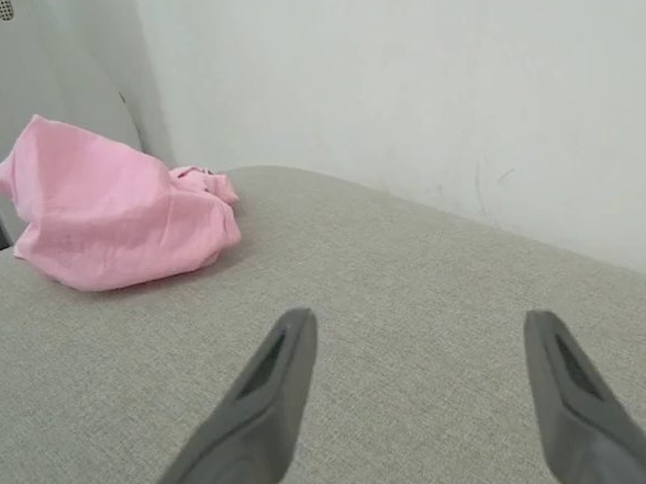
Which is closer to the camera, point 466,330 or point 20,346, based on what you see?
point 466,330

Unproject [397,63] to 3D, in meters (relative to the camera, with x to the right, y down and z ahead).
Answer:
(0.091, -0.222, 0.672)

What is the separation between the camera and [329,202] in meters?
0.56

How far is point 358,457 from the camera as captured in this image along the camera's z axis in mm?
262

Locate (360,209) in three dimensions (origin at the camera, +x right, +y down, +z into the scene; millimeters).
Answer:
(37, -33, 540)

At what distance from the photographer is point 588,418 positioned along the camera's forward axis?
72mm

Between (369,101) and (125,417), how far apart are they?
0.53 m

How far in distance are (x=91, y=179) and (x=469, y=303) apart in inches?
11.34

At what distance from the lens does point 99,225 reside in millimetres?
408

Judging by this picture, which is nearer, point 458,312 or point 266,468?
point 266,468

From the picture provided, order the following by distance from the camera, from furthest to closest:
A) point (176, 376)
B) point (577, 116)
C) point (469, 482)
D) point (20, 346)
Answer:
1. point (577, 116)
2. point (20, 346)
3. point (176, 376)
4. point (469, 482)

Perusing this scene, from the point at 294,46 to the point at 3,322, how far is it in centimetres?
53.3

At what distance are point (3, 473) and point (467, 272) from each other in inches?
12.00

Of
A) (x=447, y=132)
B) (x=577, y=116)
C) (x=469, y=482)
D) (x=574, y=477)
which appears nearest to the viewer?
(x=574, y=477)

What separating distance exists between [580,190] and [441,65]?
0.715ft

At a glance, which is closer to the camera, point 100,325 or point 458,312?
point 458,312

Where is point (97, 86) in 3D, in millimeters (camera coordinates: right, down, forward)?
(-417, -293, 1110)

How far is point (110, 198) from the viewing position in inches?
16.64

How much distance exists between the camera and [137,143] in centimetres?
121.5

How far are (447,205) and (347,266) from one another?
32.0cm

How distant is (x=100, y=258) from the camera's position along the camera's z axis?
412mm

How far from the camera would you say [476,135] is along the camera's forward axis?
62.7 centimetres

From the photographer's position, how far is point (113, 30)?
1.15 metres
